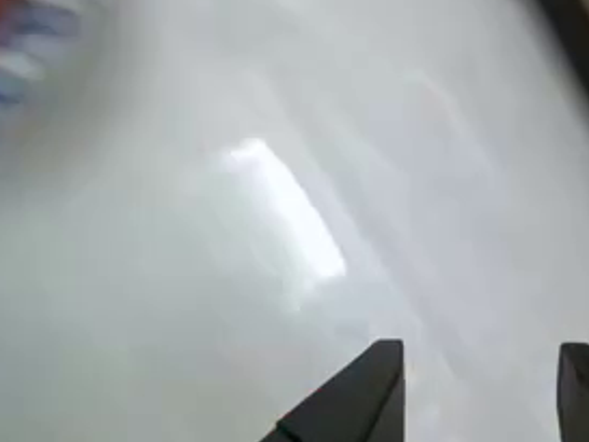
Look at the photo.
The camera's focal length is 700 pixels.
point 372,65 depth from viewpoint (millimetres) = 314
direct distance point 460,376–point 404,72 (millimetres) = 137
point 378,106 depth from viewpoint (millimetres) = 310
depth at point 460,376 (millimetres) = 284
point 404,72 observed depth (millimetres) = 314
